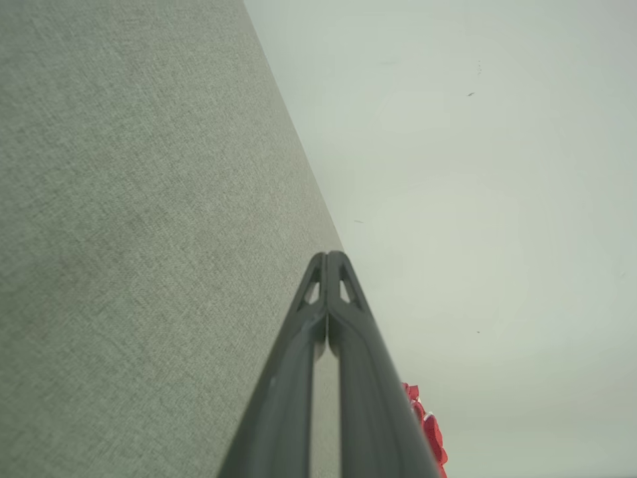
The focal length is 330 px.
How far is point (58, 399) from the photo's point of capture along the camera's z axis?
0.128m

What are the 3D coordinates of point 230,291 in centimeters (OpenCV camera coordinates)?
(-6.9, 4.1, 25.1)

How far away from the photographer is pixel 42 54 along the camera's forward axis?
154 millimetres

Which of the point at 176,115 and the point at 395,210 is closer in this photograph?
the point at 176,115

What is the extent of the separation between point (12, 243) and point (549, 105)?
0.639 m

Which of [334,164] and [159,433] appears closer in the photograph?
[159,433]

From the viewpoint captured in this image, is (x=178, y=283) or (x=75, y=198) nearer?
(x=75, y=198)

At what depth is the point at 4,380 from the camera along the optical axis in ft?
0.372

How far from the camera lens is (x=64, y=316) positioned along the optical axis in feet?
0.452

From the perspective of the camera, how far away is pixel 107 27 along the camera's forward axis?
0.651 ft

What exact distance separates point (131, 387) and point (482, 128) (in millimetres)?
602

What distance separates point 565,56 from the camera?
461 millimetres

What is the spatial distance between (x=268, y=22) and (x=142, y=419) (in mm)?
551

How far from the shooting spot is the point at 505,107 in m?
0.528

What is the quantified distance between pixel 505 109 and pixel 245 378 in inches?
22.28

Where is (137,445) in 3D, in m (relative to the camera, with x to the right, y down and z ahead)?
(-0.091, 0.103, 0.154)

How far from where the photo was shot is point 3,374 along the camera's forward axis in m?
0.114
